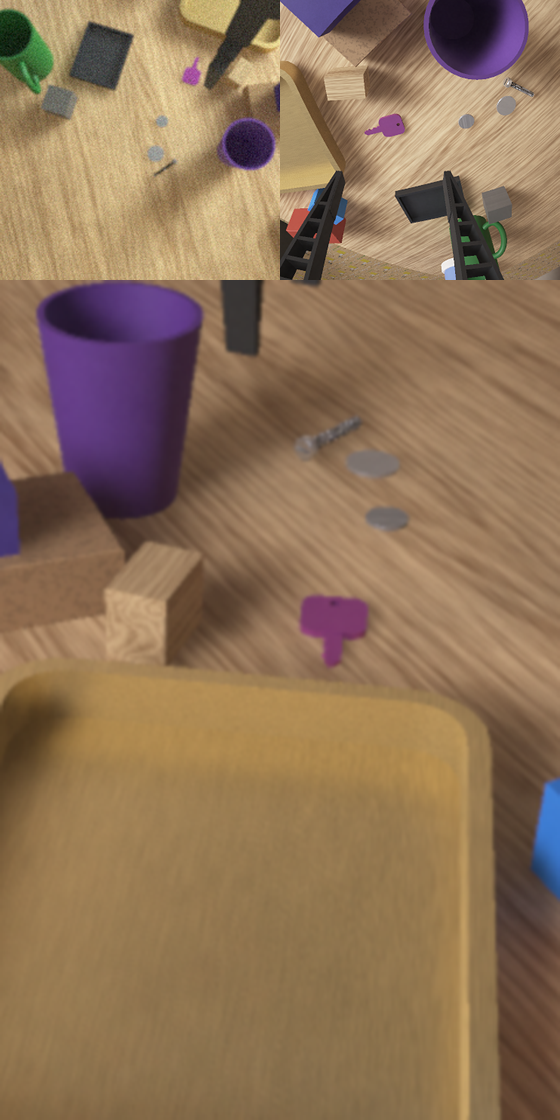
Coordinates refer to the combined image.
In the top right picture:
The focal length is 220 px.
I need to know which is nearer the camera, the key at pixel (388, 126) or the block at pixel (347, 83).
A. the block
B. the key
A.

What's the range from the camera to the cup at pixel (476, 25)?
A. 29.4 cm
B. 18.2 cm
C. 11.3 cm
B.

How far back from the lens is the coin at pixel (466, 120)?
A. 42.4 cm
B. 25.4 cm
B.

Which is closer: the bolt at pixel (517, 86), the box at pixel (366, 14)?
A. the bolt
B. the box
B.

Now find how far the block at pixel (347, 83) is from the cup at pixel (476, 25).
A. 13.2 cm
B. 6.2 cm
C. 2.9 cm
A.

Need depth of the spot at pixel (316, 52) from the camera.
A. 10.7 cm
B. 19.6 cm
C. 35.9 cm
B.

Find the depth of the spot at pixel (421, 202).
A. 33.4 cm
B. 61.4 cm
C. 9.8 cm
D. 18.1 cm
A.

